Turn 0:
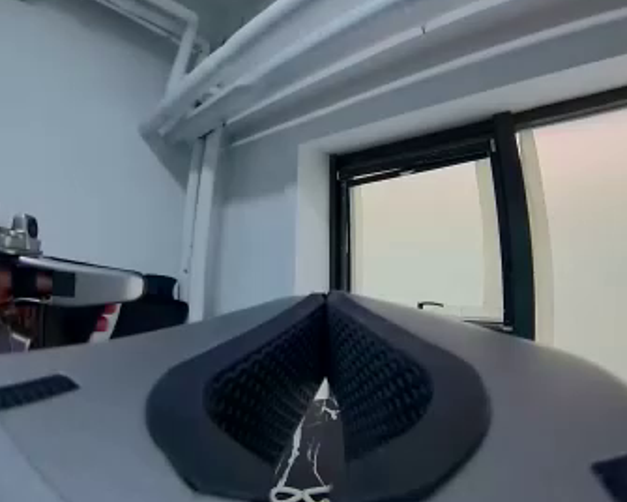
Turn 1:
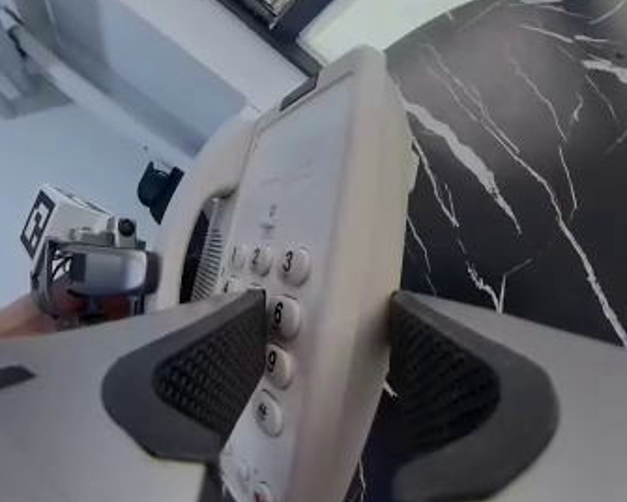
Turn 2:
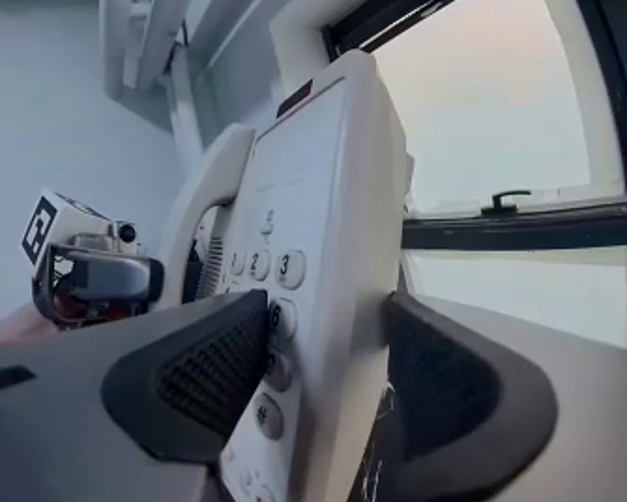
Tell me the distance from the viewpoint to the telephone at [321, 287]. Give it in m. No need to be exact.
0.1
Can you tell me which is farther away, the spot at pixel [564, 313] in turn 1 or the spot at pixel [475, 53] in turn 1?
spot at pixel [475, 53] in turn 1
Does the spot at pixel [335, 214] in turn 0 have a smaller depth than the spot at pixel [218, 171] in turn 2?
No.
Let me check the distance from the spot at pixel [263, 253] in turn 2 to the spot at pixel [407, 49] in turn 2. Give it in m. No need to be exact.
1.0
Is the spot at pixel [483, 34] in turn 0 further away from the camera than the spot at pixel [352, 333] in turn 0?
Yes.
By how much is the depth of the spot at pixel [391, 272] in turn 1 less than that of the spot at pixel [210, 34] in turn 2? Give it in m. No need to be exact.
1.0
